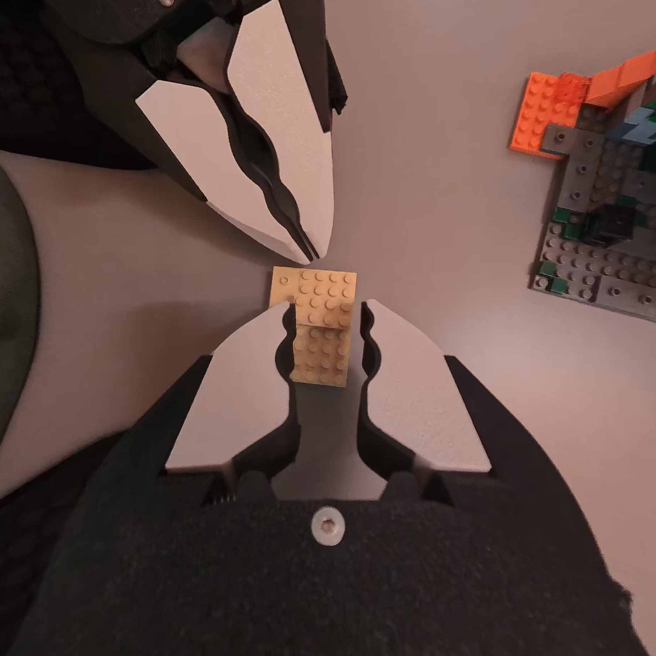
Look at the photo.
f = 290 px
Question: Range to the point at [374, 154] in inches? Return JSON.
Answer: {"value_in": 7}

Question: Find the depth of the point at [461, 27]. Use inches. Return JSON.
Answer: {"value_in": 7}

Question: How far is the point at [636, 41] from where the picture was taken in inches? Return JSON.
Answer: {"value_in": 7}

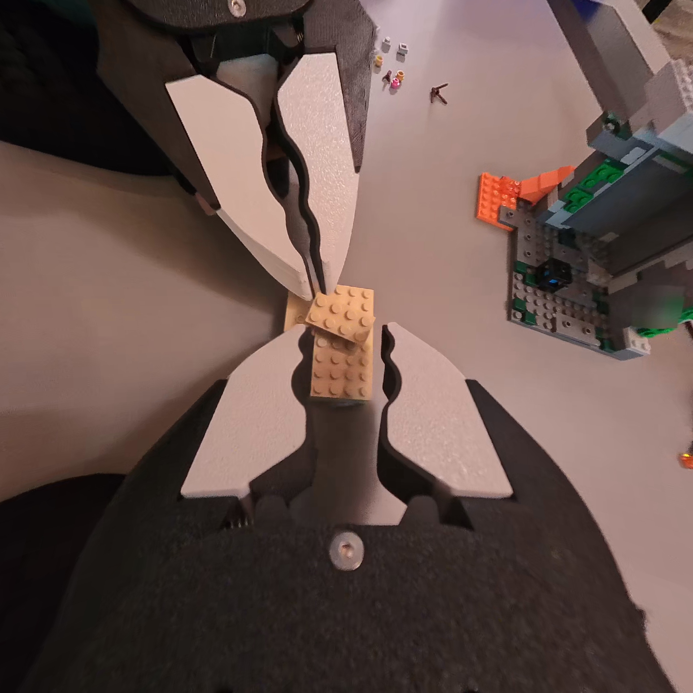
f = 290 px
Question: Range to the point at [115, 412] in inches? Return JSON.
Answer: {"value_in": 5}

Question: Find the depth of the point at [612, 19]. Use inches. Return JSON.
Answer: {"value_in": 16}

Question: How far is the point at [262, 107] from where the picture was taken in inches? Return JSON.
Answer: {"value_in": 5}

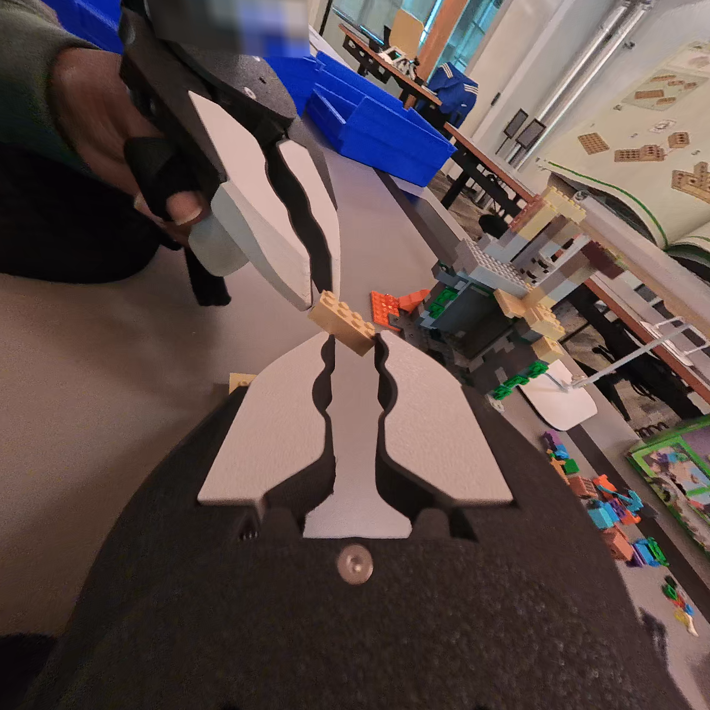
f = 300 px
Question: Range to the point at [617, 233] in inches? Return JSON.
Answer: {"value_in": 12}

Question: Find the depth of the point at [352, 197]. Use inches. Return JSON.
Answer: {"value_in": 19}

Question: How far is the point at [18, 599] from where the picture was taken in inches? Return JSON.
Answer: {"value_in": 4}

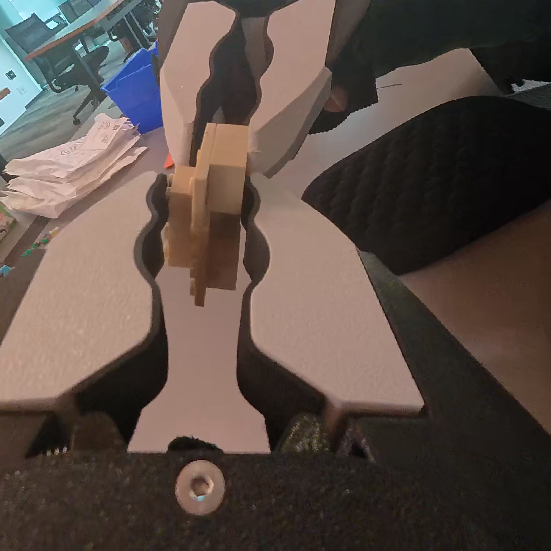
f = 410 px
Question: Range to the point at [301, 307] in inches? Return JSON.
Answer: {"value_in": 3}

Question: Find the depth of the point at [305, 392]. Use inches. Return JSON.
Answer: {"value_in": 3}

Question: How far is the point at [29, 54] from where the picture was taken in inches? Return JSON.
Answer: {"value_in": 110}

